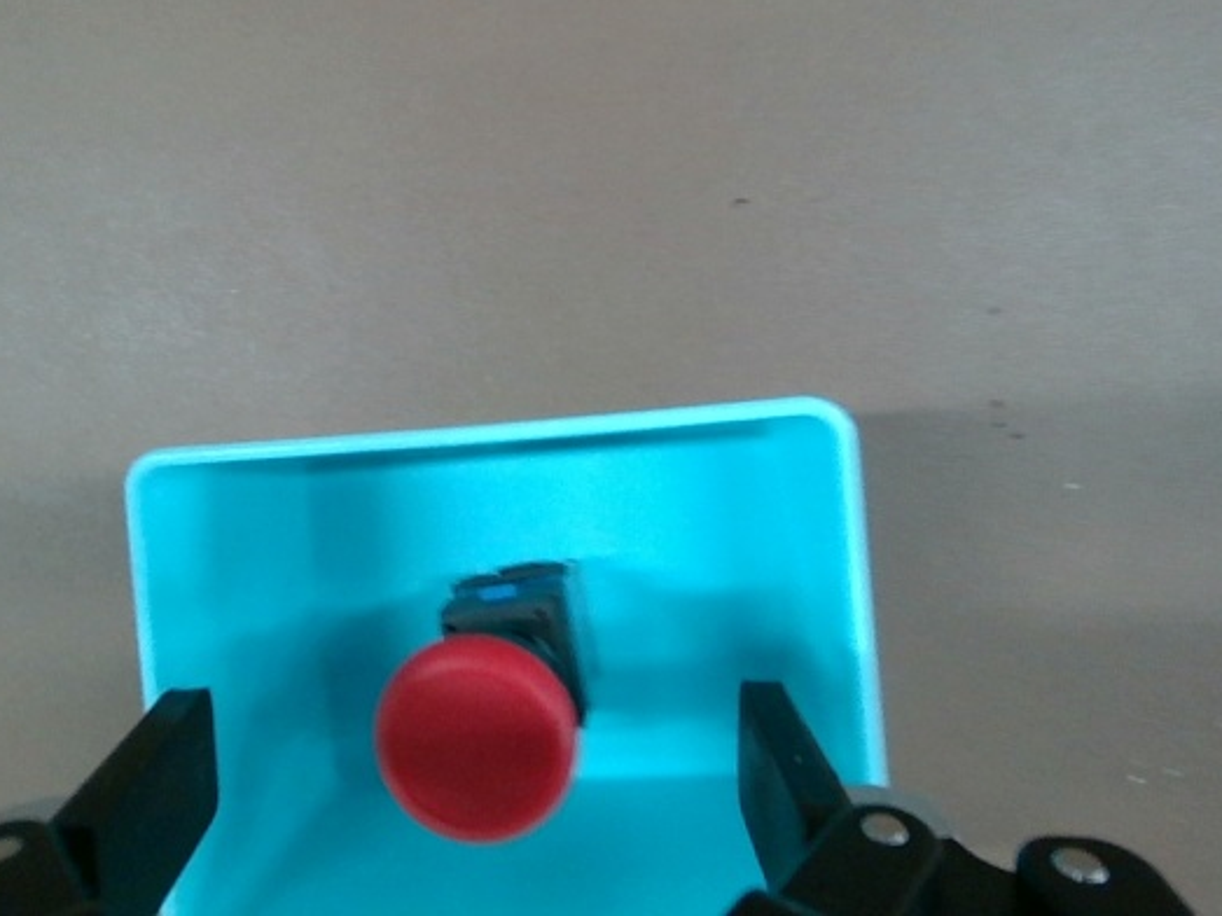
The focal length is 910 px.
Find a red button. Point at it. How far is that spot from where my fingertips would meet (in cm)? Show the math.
Where the fingertips would meet: pixel (480, 707), depth ≈ 16.4 cm
Red button: pixel (475, 723), depth ≈ 16.2 cm
Ahead = object depth − fingertip depth = 16.2 − 16.4 = -0.2 cm
Right of the fingertips ≈ -0.1 cm
Down from the fingertips ≈ 0.2 cm
Distance = √(ahead² + right² + down²) = √((-0.2)² + (-0.1)² + 0.2²) = 0.3 cm
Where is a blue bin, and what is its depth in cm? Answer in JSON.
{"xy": [293, 564], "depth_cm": 22.7}
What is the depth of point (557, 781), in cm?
16.1
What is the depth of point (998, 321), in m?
0.226
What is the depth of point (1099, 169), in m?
0.222
